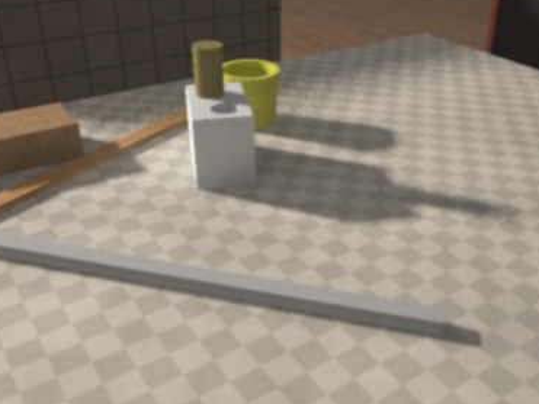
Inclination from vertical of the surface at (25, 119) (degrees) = 90
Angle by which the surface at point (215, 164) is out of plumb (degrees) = 0
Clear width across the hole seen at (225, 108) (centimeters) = 1.9
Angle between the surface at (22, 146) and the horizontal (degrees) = 90
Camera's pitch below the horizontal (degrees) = 31
